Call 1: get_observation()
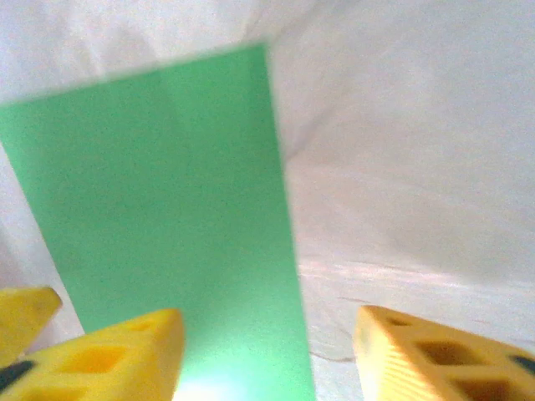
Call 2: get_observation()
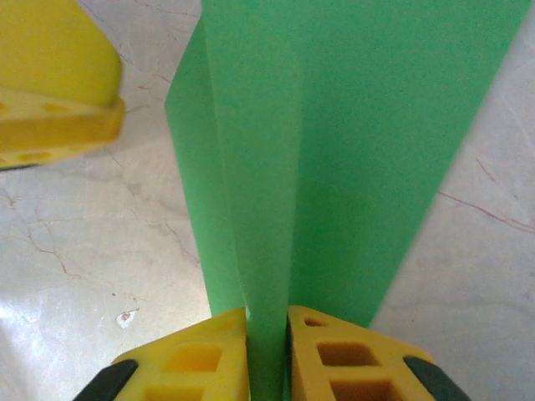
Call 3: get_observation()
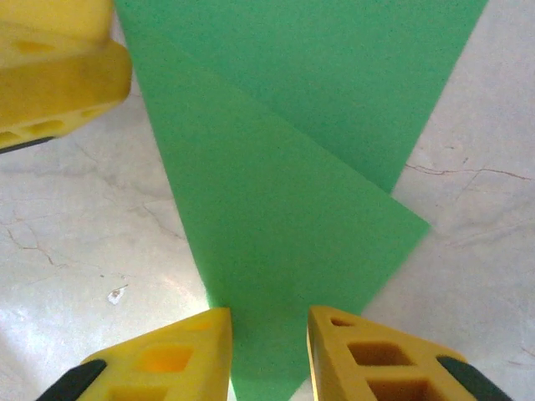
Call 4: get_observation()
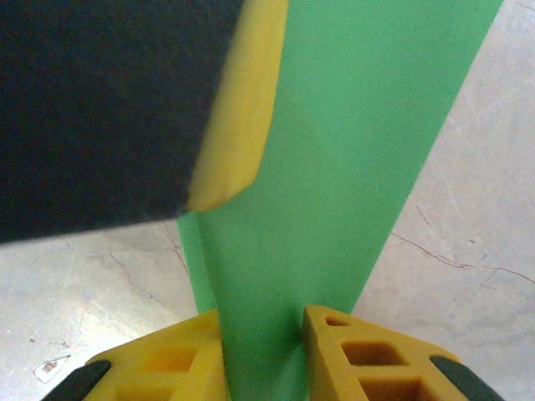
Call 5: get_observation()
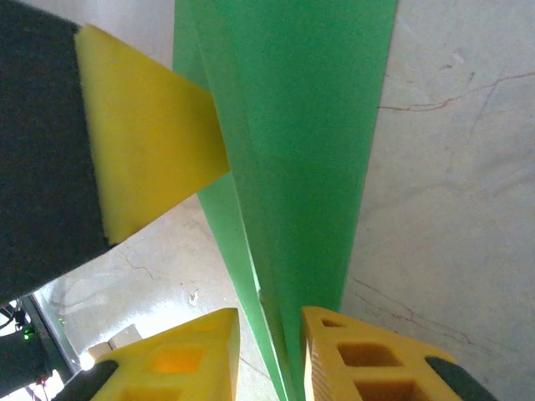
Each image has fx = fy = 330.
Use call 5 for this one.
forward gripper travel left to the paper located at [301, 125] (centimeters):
2.8
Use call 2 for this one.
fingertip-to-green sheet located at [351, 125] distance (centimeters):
6.1
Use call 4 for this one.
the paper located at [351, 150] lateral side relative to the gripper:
right
